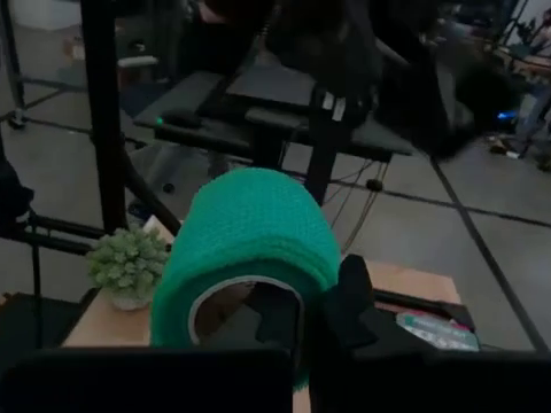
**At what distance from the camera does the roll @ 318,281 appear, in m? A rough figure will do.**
I'd estimate 0.08m.

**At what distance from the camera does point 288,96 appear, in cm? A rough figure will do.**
The depth is 108cm.

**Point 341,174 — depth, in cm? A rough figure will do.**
Approximately 290cm.

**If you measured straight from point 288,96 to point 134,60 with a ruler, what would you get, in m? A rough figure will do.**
Estimated: 1.80m.

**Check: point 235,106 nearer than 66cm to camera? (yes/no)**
No

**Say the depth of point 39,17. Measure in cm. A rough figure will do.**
It's 331cm away.

